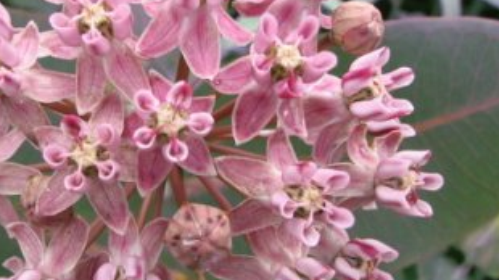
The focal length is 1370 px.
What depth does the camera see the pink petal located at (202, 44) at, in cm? The depth is 20.6cm.
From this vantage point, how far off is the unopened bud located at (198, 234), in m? Approximately 0.202m.
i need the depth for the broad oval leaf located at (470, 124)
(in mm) Approximately 241mm.
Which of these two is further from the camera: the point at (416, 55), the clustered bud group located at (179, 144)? The point at (416, 55), I'd say.
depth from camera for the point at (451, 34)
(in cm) Around 24.1cm.
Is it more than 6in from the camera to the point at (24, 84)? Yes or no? Yes
